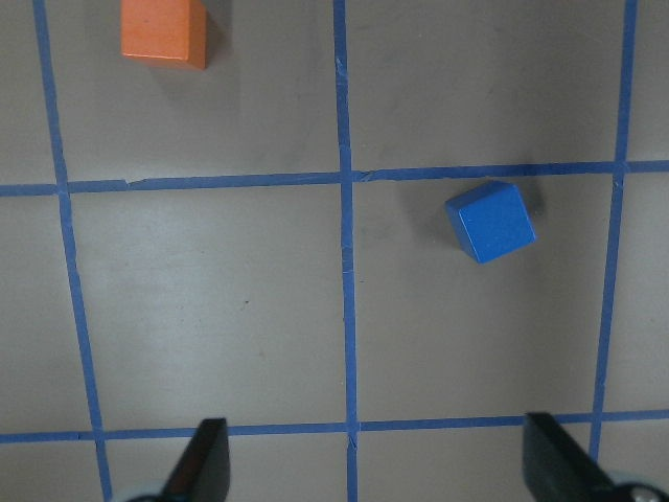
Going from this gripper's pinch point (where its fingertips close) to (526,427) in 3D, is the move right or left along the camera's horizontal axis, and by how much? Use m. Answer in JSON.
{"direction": "right", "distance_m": 0.044}

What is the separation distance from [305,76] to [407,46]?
0.086 meters

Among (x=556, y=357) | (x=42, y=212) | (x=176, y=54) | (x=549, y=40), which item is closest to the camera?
(x=176, y=54)

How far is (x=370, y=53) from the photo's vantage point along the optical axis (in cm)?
39.7

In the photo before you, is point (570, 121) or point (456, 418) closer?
point (570, 121)

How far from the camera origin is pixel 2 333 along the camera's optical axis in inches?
17.51

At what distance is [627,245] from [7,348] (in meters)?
0.574

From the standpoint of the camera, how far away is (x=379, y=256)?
1.424 feet

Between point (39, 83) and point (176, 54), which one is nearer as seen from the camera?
point (176, 54)

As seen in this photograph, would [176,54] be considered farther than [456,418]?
No

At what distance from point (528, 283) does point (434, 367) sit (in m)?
0.116

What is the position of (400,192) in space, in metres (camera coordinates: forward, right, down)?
(0.422, 0.057, -0.052)

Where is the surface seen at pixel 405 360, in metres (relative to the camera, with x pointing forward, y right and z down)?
(0.456, 0.065, 0.101)

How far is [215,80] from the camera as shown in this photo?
1.314ft

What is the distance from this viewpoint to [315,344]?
0.452 m

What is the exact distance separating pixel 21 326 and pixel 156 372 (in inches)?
5.07

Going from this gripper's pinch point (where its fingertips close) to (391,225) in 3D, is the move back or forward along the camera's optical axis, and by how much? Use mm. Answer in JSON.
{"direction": "forward", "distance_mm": 268}

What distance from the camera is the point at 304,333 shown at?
449 millimetres

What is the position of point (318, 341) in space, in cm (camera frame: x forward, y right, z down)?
(45.1, -1.6, 8.2)

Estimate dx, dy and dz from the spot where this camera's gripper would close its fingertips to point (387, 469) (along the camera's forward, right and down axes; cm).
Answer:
(32.1, 3.9, 15.7)

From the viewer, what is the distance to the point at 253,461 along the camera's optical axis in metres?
0.477

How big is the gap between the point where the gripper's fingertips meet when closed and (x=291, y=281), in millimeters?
285

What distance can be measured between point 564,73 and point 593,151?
7.0 cm

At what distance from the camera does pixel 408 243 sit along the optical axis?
0.432 m

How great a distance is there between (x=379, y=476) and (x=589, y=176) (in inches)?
13.55

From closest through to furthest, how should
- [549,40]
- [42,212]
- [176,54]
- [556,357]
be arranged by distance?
[176,54] → [549,40] → [42,212] → [556,357]

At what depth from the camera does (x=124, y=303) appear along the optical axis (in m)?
0.440
